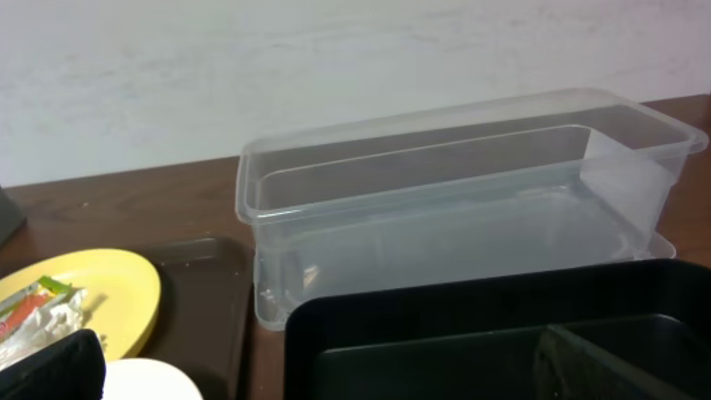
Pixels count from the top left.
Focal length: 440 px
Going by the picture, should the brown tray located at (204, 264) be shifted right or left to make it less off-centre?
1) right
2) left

1)

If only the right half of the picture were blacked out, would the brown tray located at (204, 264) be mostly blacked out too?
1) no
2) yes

1)

